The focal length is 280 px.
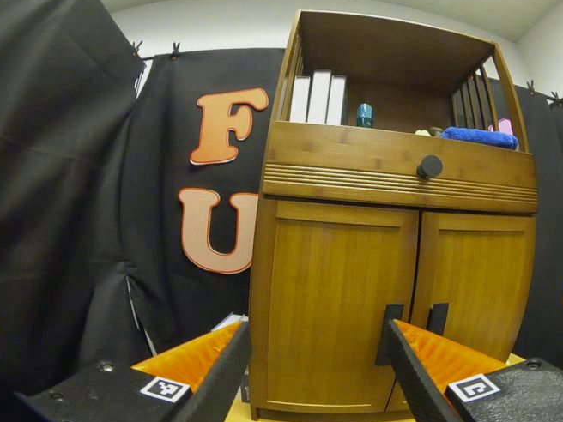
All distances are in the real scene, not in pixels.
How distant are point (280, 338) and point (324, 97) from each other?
57.7 cm

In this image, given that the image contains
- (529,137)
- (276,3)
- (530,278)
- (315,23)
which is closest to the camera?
(530,278)

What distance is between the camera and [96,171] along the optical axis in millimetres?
816

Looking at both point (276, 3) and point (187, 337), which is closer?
point (187, 337)

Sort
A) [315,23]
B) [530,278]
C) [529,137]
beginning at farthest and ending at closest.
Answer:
[529,137] > [315,23] > [530,278]

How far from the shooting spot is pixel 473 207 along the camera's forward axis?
0.42 metres

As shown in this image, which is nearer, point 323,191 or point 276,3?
point 323,191

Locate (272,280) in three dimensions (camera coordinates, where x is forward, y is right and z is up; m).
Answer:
(0.467, -0.018, -0.139)

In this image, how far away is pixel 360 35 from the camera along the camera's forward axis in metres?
0.64

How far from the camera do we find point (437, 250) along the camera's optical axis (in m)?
0.44

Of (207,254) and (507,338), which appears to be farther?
(207,254)

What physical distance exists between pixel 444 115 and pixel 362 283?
31.07 inches

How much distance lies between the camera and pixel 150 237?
946 mm

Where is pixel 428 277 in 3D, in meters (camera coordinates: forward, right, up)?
(0.439, 0.264, -0.145)

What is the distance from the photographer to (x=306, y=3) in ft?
5.27

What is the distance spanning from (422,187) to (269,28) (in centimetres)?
184.3

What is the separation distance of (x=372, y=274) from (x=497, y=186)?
31.7cm

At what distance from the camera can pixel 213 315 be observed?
91.7 centimetres

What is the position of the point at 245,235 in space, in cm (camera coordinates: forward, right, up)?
(87.0, -11.5, -8.9)

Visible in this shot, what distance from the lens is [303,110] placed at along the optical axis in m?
0.57

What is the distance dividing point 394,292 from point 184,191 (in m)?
0.75

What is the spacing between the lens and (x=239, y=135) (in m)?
0.90

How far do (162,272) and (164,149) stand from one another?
1.720 ft
